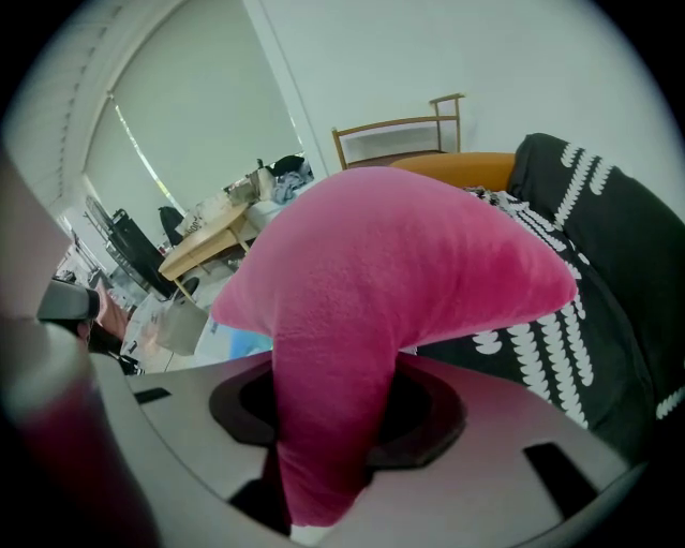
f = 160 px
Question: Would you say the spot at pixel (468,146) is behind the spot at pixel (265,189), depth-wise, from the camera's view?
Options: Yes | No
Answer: No

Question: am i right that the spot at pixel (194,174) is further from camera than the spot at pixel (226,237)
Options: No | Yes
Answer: Yes

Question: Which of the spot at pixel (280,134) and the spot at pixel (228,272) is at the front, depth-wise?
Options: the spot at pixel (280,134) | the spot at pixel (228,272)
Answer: the spot at pixel (280,134)

